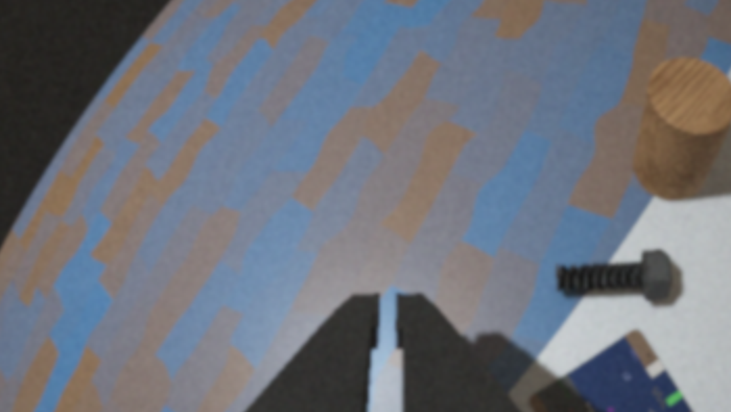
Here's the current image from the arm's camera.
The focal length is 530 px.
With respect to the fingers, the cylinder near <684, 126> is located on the right.
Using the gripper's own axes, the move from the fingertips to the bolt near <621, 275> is 91 mm to the right, 0 mm up and 19 mm forward.
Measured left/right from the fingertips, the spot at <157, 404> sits 120 mm to the left.
